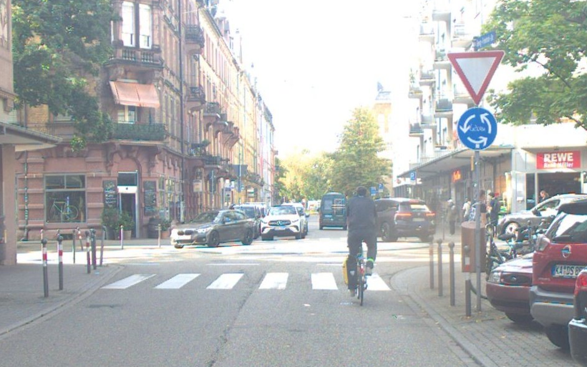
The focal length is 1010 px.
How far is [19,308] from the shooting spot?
50.7 ft

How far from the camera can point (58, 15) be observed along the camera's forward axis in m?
41.3

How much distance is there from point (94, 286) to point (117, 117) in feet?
98.3

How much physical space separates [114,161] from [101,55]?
7204 mm

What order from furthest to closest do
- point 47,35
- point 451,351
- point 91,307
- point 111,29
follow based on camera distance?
point 111,29 > point 47,35 > point 91,307 > point 451,351

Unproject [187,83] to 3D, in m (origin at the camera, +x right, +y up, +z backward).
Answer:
(-6.48, 5.82, -62.05)

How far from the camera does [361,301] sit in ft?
54.4

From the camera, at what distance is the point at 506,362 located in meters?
9.88

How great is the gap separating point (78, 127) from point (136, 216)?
6.86 metres

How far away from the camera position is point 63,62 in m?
48.3

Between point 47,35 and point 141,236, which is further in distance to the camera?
point 141,236

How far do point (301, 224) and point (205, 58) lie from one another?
28.7 metres

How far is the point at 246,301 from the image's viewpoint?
16.6 meters

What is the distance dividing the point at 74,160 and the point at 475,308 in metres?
36.2

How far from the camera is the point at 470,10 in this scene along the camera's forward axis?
52.1m

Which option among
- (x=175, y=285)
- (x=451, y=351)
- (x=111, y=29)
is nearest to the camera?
(x=451, y=351)

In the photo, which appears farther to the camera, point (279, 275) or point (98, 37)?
point (98, 37)

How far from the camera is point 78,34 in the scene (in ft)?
143

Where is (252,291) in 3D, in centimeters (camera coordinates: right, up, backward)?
(-75, -187, -1831)

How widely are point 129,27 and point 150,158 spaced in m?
6.13

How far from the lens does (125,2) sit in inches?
1901

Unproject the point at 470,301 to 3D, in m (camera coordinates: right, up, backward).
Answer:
(2.78, -1.77, -15.69)

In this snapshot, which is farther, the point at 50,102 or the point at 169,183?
the point at 169,183
